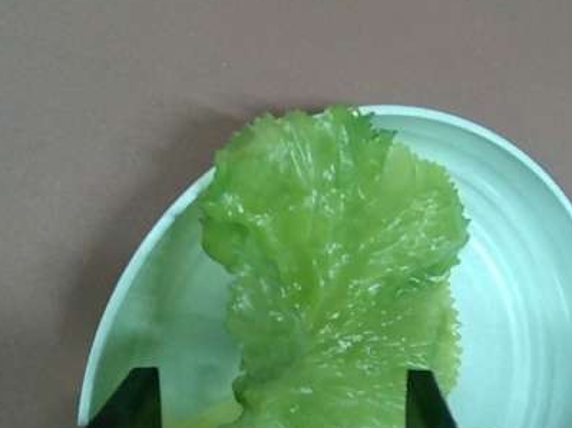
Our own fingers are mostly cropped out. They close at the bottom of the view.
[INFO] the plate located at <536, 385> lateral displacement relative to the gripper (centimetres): 10 to the right
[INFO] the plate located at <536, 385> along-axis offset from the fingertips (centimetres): 6
